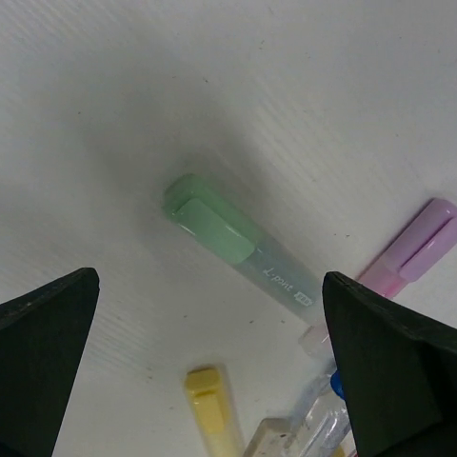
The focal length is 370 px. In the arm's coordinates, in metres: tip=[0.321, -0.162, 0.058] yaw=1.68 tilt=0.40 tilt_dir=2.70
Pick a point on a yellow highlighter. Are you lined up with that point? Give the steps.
Yellow highlighter: pixel (205, 387)
Going straight down, the gripper lands at: (198, 246)
Gap right in the picture ≈ 0.001 m
Gap up in the picture ≈ -0.104 m
Picture right, in the arm's axes = (cos(yaw), sin(yaw)) = (cos(1.68), sin(1.68)) = (-0.109, 0.994)
Picture up, in the arm's axes = (-sin(yaw), cos(yaw)) = (-0.994, -0.109)
Move = gap right × picture right + gap up × picture up = 0.001 × (-0.109, 0.994) + (-0.104) × (-0.994, -0.109) = (0.103, 0.012) m
New position = tip + move = (0.321, -0.162) + (0.103, 0.012) = (0.424, -0.150) m
Length of the move = √(0.103² + 0.012²) = 0.104 m
Lined up (within 0.02 m)? 0.104 ≥ 0.02, so no
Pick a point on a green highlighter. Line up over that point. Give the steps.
Green highlighter: pixel (194, 207)
Going straight down, the gripper lands at: (198, 246)
Gap right in the picture ≈ -0.001 m
Gap up in the picture ≈ 0.019 m
Picture right, in the arm's axes = (cos(yaw), sin(yaw)) = (cos(1.68), sin(1.68)) = (-0.109, 0.994)
Picture up, in the arm's axes = (-sin(yaw), cos(yaw)) = (-0.994, -0.109)
Move = gap right × picture right + gap up × picture up = -0.001 × (-0.109, 0.994) + 0.019 × (-0.994, -0.109) = (-0.019, -0.003) m
New position = tip + move = (0.321, -0.162) + (-0.019, -0.003) = (0.302, -0.165) m
Length of the move = √((-0.019)² + (-0.003)²) = 0.019 m
Already lined up (within 0.02 m)? 0.019 < 0.02, so yes
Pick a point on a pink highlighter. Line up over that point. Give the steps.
Pink highlighter: pixel (440, 226)
Going straight down, the gripper lands at: (198, 246)
Gap right in the picture ≈ 0.123 m
Gap up in the picture ≈ 0.000 m
Picture right, in the arm's axes = (cos(yaw), sin(yaw)) = (cos(1.68), sin(1.68)) = (-0.109, 0.994)
Picture up, in the arm's axes = (-sin(yaw), cos(yaw)) = (-0.994, -0.109)
Move = gap right × picture right + gap up × picture up = 0.123 × (-0.109, 0.994) + 0.000 × (-0.994, -0.109) = (-0.013, 0.122) m
New position = tip + move = (0.321, -0.162) + (-0.013, 0.122) = (0.308, -0.040) m
Length of the move = √((-0.013)² + 0.122²) = 0.123 m
Already lined up (within 0.02 m)? 0.123 ≥ 0.02, so no
